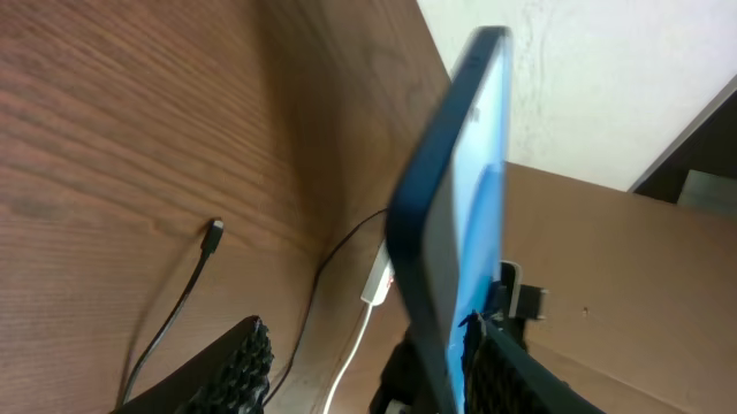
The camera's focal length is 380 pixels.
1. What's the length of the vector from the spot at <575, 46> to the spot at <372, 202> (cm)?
Around 32.8 cm.
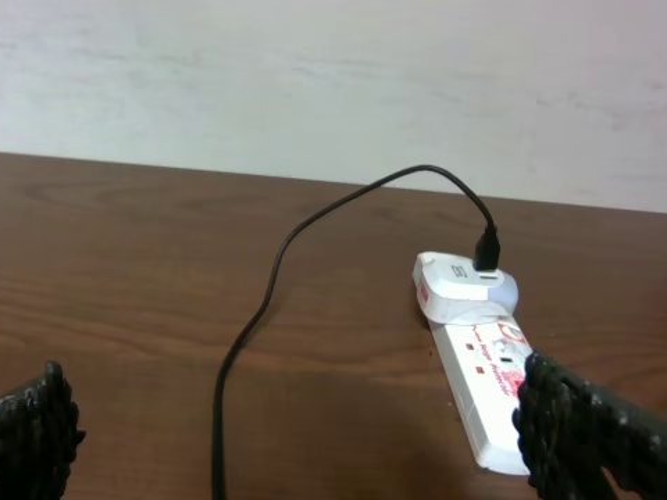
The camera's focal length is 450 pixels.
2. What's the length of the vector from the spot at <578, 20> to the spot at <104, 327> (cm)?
Around 59.4 cm.
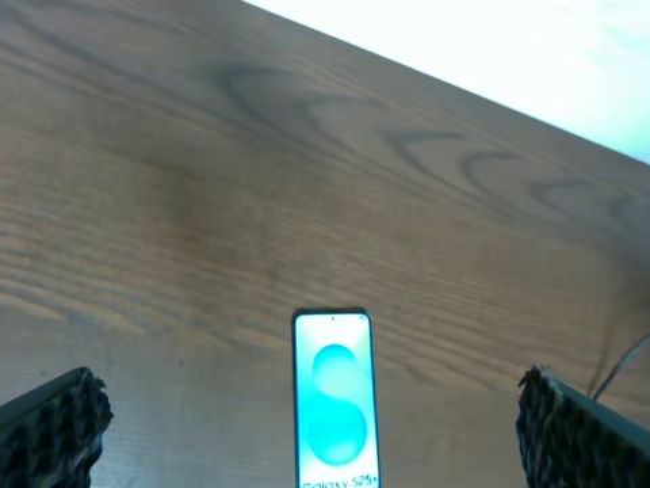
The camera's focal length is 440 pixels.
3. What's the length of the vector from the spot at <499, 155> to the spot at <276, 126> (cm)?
Around 27.8 cm.
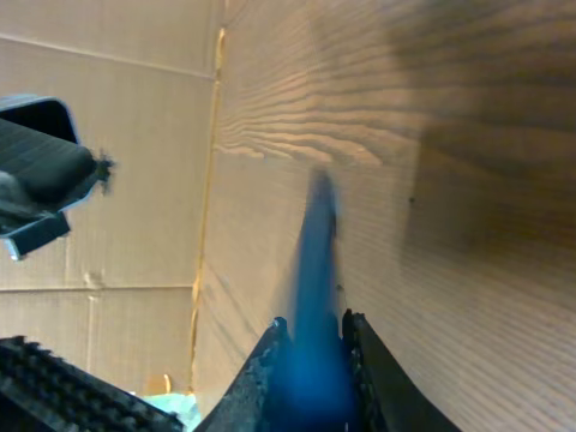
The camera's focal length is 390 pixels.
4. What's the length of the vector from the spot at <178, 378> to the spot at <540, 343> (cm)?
Around 72.2 cm.
